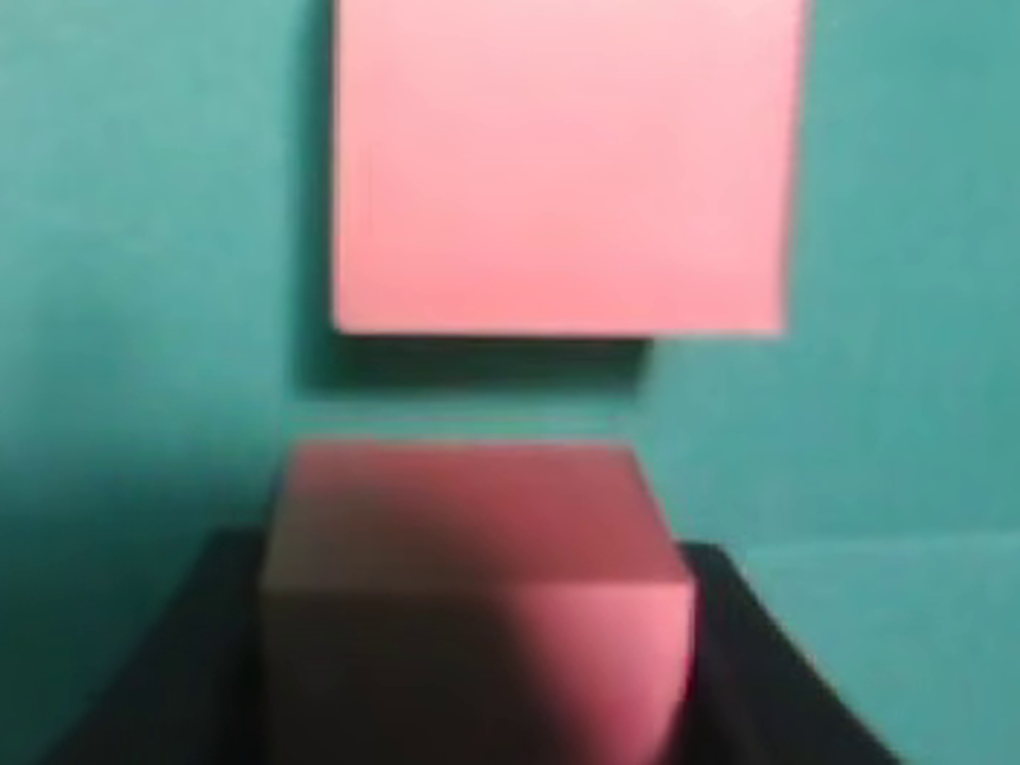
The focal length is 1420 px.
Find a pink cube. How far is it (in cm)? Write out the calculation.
Pixel: (568, 71)
Edge pixels: (336, 94), (797, 111)
Apparent span = √((797 − 336)² + (111 − 94)²) = 461 px
Physical span ≈ 3.0 cm
Distance = focal length × physical span / apparent span = 1420 × 3.0 / 461 = 9.2 cm
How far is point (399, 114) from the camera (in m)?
0.090
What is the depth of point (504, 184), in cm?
9.1
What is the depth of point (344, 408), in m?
0.123
